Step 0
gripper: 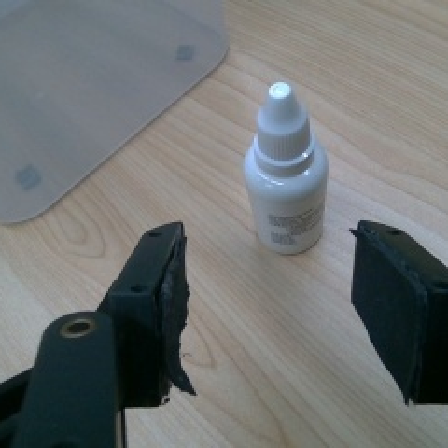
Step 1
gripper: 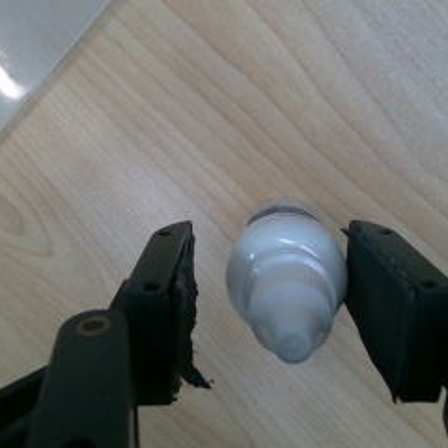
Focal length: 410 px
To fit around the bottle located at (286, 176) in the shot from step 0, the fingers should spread 2.9 cm.
